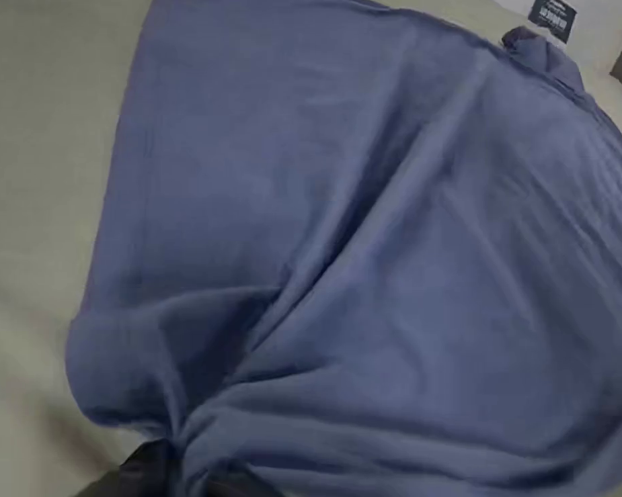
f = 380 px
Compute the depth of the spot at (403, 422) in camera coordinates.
17 cm
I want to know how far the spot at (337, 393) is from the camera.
16 cm
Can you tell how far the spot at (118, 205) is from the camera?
15 cm
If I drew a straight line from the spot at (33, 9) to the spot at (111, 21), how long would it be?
10 cm
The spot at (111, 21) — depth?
25 cm
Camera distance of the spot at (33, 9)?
25 cm
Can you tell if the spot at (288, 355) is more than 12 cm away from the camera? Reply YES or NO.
YES
